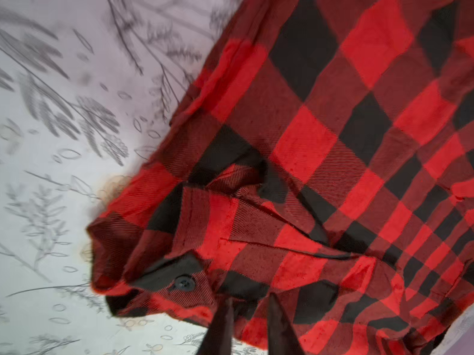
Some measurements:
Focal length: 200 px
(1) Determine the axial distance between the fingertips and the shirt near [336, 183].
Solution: 3.2 inches
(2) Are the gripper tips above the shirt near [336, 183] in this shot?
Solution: No
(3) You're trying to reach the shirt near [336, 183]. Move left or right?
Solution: Right
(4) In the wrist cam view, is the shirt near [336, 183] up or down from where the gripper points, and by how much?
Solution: Up 0.7 inches
